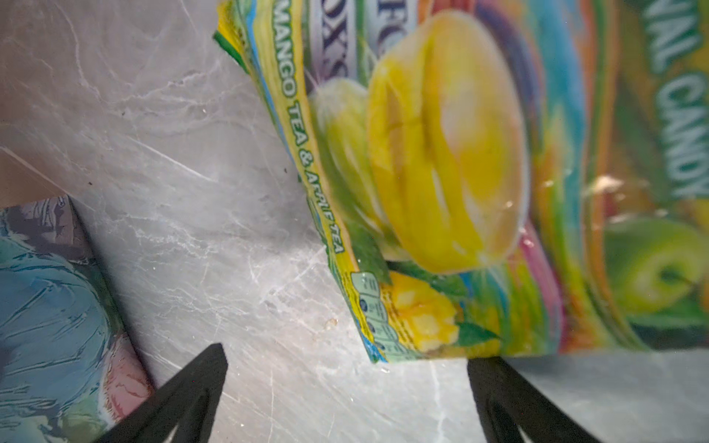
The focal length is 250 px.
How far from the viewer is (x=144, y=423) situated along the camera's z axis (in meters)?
0.061

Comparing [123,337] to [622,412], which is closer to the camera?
[622,412]

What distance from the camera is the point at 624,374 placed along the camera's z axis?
0.080 m

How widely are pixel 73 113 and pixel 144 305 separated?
132 millimetres

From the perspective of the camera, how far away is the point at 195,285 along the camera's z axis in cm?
15.8

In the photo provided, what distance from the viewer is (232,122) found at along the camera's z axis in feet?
0.373

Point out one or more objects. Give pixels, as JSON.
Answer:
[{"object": "yellow-green candy packet", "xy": [440, 173]}]

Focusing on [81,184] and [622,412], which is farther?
[81,184]

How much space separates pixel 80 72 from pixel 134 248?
10.5 cm

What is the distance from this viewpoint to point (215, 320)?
0.160 metres

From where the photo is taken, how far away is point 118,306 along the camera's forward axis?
0.683 ft

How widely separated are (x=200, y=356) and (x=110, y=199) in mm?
151

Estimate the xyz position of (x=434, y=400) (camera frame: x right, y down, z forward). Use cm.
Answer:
(4.0, 7.8, 11.1)

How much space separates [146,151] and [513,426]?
203 millimetres

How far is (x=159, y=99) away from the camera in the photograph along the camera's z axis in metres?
0.128

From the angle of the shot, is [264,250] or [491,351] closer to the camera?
[491,351]

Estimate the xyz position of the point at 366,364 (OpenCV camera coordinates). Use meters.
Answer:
(0.010, 0.068, 0.121)

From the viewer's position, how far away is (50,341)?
0.489ft
